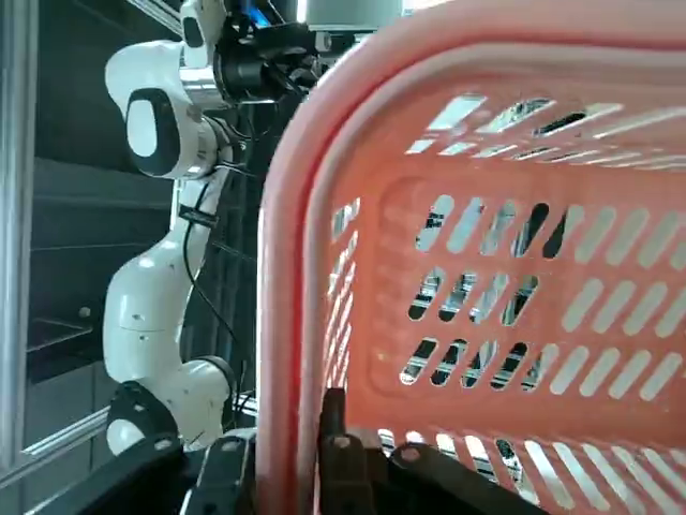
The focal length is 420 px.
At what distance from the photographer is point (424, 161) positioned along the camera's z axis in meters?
0.23

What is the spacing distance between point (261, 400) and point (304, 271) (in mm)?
33

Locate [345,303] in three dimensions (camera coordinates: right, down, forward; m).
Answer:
(0.001, 0.024, 0.227)

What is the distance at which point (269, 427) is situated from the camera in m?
0.10

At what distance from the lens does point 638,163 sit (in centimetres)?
21.5

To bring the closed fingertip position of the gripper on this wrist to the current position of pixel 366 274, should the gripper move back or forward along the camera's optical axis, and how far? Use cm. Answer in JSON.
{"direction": "forward", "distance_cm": 8.7}

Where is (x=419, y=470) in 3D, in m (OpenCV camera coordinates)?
(0.018, 0.049, 0.096)

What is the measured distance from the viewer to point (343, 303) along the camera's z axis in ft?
0.72

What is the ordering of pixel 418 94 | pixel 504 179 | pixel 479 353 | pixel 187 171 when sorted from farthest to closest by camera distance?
pixel 187 171 → pixel 479 353 → pixel 504 179 → pixel 418 94

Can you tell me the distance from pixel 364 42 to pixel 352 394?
0.21 meters

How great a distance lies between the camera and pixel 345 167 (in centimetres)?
8.9

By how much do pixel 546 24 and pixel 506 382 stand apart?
0.709ft

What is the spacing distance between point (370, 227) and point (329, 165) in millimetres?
148

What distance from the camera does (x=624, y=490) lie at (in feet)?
0.69

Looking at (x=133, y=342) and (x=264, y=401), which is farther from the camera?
(x=133, y=342)

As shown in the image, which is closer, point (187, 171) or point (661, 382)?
point (661, 382)

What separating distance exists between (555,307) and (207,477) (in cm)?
21.5

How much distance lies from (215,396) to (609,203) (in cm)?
62.9

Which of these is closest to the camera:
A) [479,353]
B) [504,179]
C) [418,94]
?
[418,94]

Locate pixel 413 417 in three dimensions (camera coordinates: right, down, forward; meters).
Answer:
(0.041, 0.094, 0.245)

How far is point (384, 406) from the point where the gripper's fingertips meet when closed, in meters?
0.10

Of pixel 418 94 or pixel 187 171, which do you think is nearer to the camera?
pixel 418 94

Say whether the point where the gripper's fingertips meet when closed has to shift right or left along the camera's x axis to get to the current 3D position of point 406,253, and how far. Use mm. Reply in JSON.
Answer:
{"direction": "right", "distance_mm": 45}

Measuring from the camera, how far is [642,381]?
0.24 meters

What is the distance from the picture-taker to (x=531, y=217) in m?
0.24

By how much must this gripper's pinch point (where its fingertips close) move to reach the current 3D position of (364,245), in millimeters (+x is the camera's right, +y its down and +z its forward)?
(20, -63, 82)

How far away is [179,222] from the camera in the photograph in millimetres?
663
